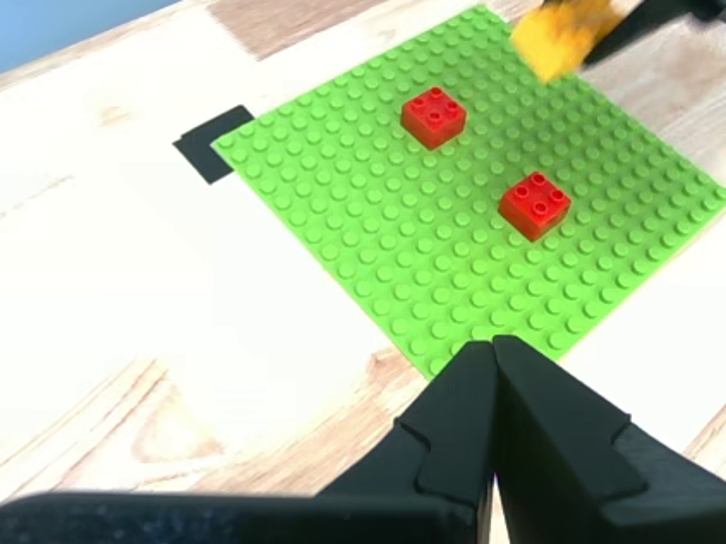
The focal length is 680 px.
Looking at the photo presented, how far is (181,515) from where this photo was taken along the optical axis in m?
0.04

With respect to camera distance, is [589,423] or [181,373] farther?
[181,373]

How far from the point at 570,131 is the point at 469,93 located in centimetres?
7.8

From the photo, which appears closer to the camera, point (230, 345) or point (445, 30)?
point (230, 345)

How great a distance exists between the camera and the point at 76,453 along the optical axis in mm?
346

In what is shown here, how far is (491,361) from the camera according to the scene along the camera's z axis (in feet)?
0.30

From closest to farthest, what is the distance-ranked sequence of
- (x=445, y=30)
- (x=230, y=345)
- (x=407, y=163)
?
(x=230, y=345) < (x=407, y=163) < (x=445, y=30)

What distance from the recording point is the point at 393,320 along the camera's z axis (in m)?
0.39

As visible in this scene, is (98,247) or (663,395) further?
(98,247)

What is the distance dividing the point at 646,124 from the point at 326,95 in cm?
23.5

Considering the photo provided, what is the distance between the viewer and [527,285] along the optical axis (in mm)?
397

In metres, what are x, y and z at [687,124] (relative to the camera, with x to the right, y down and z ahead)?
(0.243, -0.110, 0.480)

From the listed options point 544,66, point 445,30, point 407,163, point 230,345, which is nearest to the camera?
point 544,66

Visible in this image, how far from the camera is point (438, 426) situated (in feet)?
0.24

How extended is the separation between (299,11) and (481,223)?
0.795ft

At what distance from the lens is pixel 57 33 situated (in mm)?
1042

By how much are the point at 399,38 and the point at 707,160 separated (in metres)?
0.25

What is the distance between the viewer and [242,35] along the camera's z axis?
51.4 cm

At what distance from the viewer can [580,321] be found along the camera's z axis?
38.2 centimetres

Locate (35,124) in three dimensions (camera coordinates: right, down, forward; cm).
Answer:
(-21.4, -9.7, 45.9)

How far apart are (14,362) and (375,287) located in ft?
0.64

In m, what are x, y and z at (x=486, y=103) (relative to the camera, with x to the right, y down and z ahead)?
(0.090, -0.123, 0.482)

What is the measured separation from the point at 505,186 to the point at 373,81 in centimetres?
12.8
